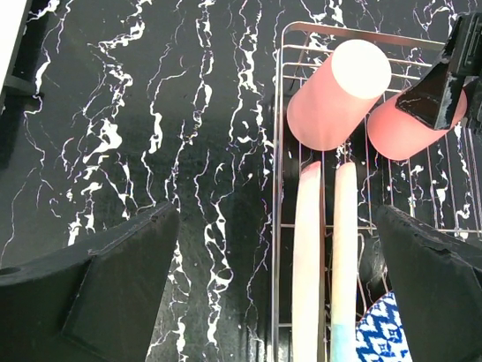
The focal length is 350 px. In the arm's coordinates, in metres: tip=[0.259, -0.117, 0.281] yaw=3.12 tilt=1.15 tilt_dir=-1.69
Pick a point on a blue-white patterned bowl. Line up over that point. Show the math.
Blue-white patterned bowl: at (383, 355)
Spot straight below the gripper: (232, 247)
Error right in the image ≈ 0.130 m
Error up in the image ≈ -0.097 m
Image right, in the arm's axes = (cos(yaw), sin(yaw)) = (cos(3.12), sin(3.12)) = (-1.000, 0.022)
Image up, in the arm's axes = (-sin(yaw), cos(yaw)) = (-0.022, -1.000)
Move = error right × image right + error up × image up = 0.130 × (-1.000, 0.022) + (-0.097) × (-0.022, -1.000) = (-0.128, 0.100) m
Goal = tip + move = (0.259, -0.117) + (-0.128, 0.100) = (0.131, -0.017) m
Length of the move = √((-0.128)² + 0.100²) = 0.162 m
Lined up already (within 0.02 m)? 0.162 ≥ 0.02, so no
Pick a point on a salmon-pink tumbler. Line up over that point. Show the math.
Salmon-pink tumbler: at (334, 100)
Spot straight below the gripper: (232, 247)
Error right in the image ≈ 0.080 m
Error up in the image ≈ 0.133 m
Image right, in the arm's axes = (cos(yaw), sin(yaw)) = (cos(3.12), sin(3.12)) = (-1.000, 0.022)
Image up, in the arm's axes = (-sin(yaw), cos(yaw)) = (-0.022, -1.000)
Move = error right × image right + error up × image up = 0.080 × (-1.000, 0.022) + 0.133 × (-0.022, -1.000) = (-0.083, -0.131) m
Goal = tip + move = (0.259, -0.117) + (-0.083, -0.131) = (0.176, -0.248) m
Length of the move = √((-0.083)² + (-0.131)²) = 0.155 m
Lined up already (within 0.02 m)? 0.155 ≥ 0.02, so no
